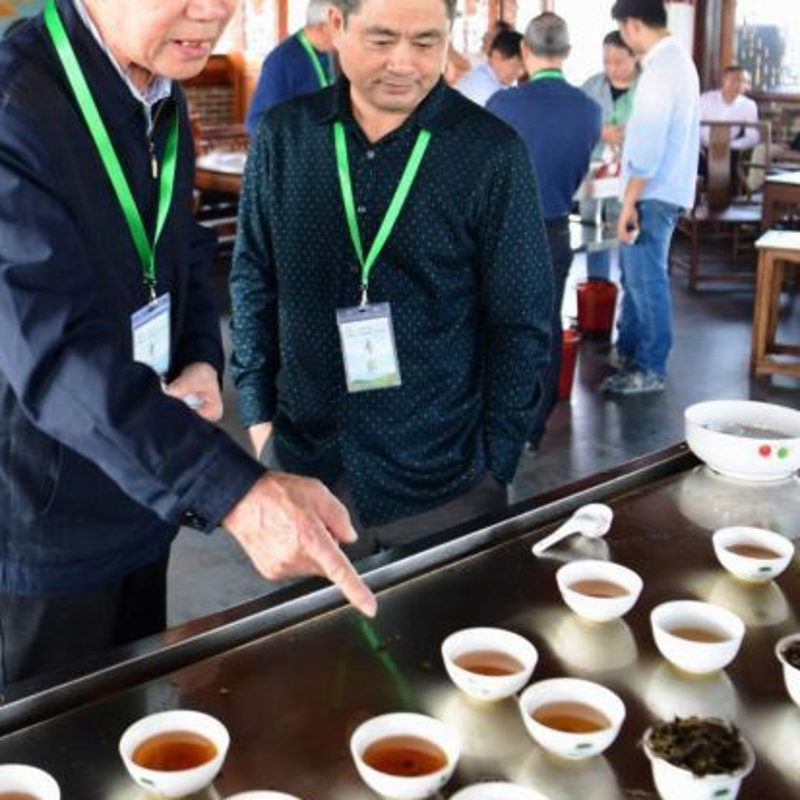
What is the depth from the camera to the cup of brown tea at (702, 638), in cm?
132.8
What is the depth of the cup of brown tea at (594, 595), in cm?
145.6
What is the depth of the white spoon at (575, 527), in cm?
160.8
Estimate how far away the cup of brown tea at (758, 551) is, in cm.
153.5
